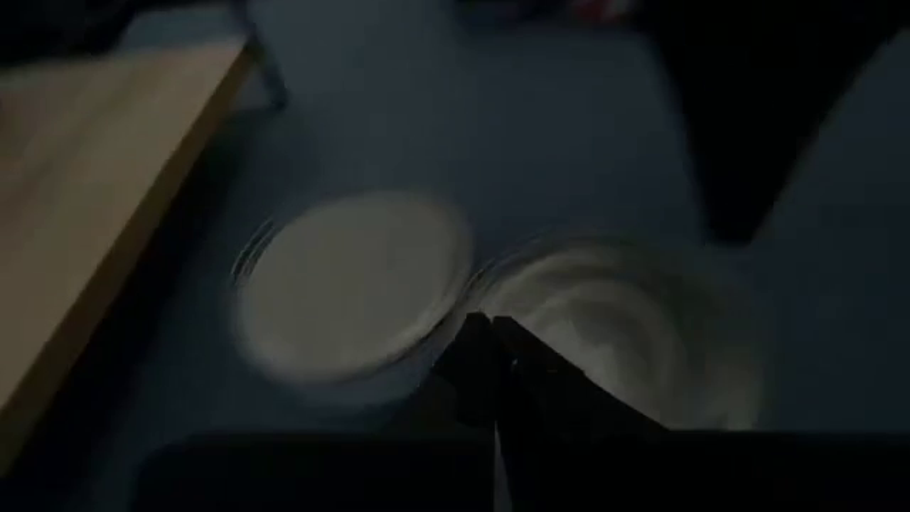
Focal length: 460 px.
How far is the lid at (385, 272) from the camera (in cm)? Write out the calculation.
Physical span ≈ 7.8 cm
Opposite edges: (239, 322), (469, 245)
Span in pixels = √((469 - 239)² + (322 - 245)²) = 243 px
Distance = focal length × physical span / span in pixels = 460 × 7.8 / 243 = 14.8 cm
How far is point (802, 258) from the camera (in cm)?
17.3
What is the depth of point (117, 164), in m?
0.202
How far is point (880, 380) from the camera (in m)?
0.141
